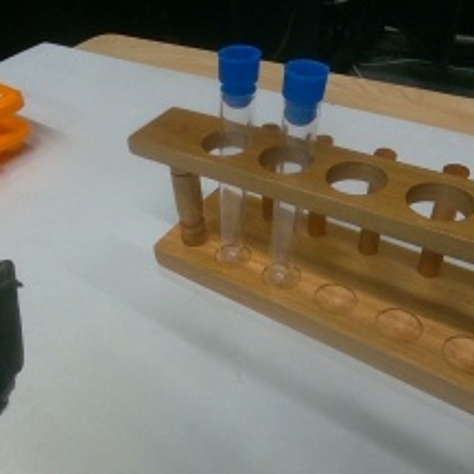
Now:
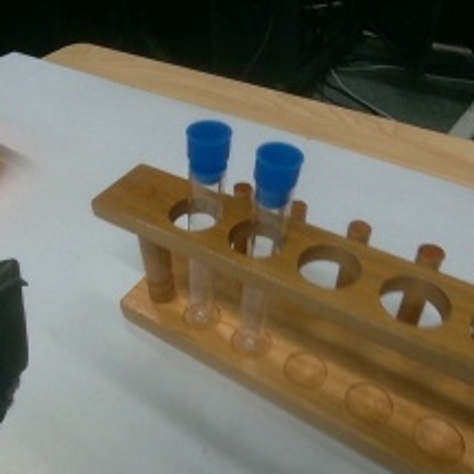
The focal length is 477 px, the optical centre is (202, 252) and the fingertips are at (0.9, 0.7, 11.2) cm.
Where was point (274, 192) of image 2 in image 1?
[303, 106]
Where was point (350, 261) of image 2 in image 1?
[377, 174]
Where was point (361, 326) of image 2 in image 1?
[388, 224]
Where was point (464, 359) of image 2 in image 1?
out of view
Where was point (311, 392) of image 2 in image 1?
[341, 316]
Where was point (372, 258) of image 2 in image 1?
[398, 170]
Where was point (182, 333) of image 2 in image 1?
[213, 270]
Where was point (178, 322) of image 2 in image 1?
[209, 261]
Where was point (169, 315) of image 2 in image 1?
[201, 256]
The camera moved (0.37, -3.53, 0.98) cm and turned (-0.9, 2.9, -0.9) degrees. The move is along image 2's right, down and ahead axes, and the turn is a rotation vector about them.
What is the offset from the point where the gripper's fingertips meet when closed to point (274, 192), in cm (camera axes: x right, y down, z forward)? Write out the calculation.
In image 1: (303, 106)
Lens distortion: small
Without the rotation = (303, 106) rotated by (0.9, -2.9, 0.9) degrees = (281, 101)
Parallax in y = 101 - 192 = -91 px
Pixels from centre = 101 - 252 = -151 px
Depth = (focal length * move down - pixels from centre * move ahead) / parallax = (477 * (-3.53) - (-151) * 0.98) / (-91) = (-1683.81 - (-147.98)) / (-91) = -1535.83 / (-91) = 16.9 cm
Right of the camera = (x - centre x) * depth / focal length = (274 - 202) * 16.9 / 477 = 2.6 cm
Down from the camera = (y - centre y) * depth / focal length = (192 - 252) * 16.9 / 477 = -2.1 cm
Offset = (right, down, depth) - fingertips = (2.6, -2.1, 16.9) - (0.9, 0.7, 11.2) = (1.7, -2.8, 5.7) cm
Between the fingers? no
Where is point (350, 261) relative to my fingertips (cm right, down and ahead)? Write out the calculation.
In image 1: (377, 174)
Lens distortion: small
Without the rotation = (377, 174) rotated by (0.9, -2.9, 0.9) degrees = (352, 170)
Parallax in y = 170 - 261 = -91 px
Pixels from centre = 170 - 252 = -82 px
Depth = (focal length * move down - pixels from centre * move ahead) / parallax = (477 * (-3.53) - (-82) * 0.98) / (-91) = (-1683.81 - (-80.36)) / (-91) = -1603.45 / (-91) = 17.6 cm
Right of the camera = (x - centre x) * depth / focal length = (350 - 202) * 17.6 / 477 = 5.5 cm
Down from the camera = (y - centre y) * depth / focal length = (261 - 252) * 17.6 / 477 = 0.3 cm
Offset = (right, down, depth) - fingertips = (5.5, 0.3, 17.6) - (0.9, 0.7, 11.2) = (4.6, -0.4, 6.4) cm
Between the fingers? no
